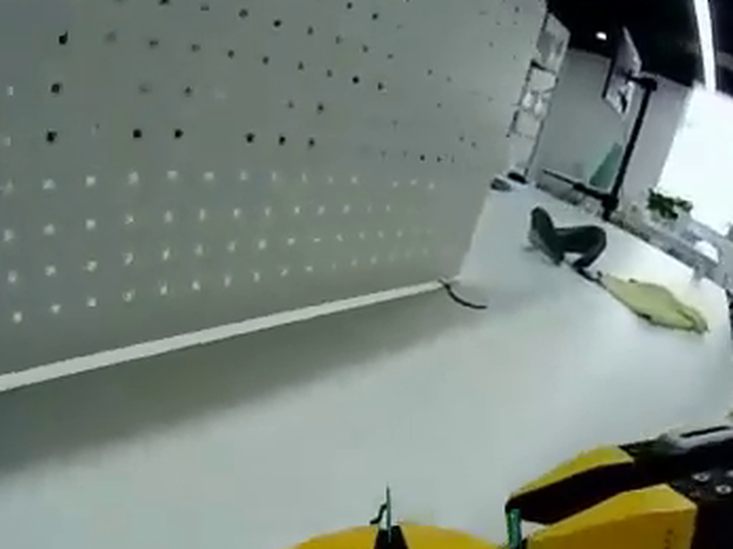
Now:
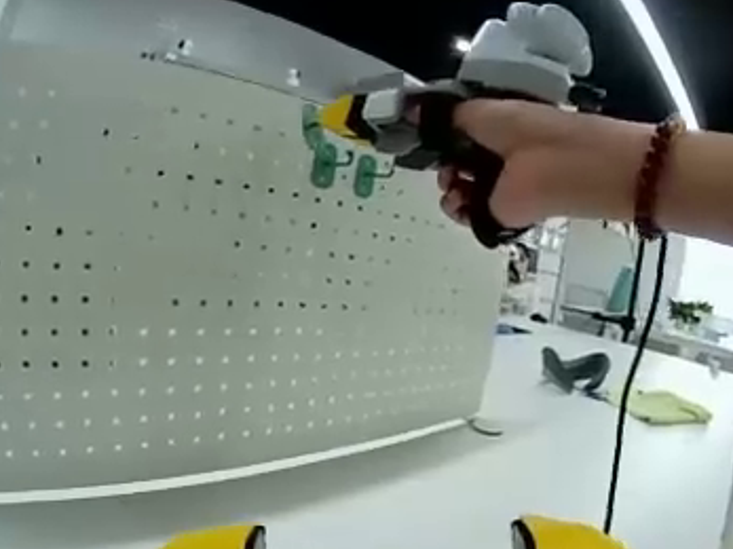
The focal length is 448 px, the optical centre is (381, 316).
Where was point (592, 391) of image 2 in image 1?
[583, 269]
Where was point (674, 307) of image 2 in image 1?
[653, 198]
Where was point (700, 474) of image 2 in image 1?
[708, 399]
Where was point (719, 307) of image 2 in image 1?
[695, 211]
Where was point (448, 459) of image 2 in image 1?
[423, 336]
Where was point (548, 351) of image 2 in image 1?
[538, 212]
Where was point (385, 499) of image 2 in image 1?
[330, 398]
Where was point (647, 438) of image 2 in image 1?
[648, 339]
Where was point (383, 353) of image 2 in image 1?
[344, 180]
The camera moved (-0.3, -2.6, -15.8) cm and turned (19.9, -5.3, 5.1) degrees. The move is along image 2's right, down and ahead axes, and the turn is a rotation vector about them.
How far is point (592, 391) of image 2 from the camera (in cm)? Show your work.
In image 1: (583, 269)
Lens distortion: too large to triangulate
Depth: about 93.4 cm
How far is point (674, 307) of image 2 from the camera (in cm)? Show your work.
In image 1: (653, 198)
Lens distortion: too large to triangulate
Depth: about 343.6 cm
